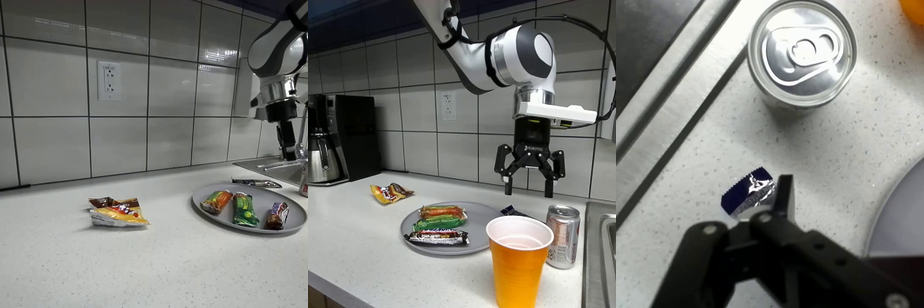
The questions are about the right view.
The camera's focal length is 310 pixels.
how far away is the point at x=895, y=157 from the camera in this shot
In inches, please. 10.2 in, roughly.
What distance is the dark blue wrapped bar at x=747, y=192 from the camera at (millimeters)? It's roughly 254 mm from the lens.
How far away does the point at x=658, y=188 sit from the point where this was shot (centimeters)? It's roughly 26.4 cm from the lens.
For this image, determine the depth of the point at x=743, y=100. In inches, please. Close to 10.2 in.
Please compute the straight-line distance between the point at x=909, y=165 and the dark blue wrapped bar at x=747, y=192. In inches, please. 5.5 in
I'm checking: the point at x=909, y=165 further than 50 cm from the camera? no
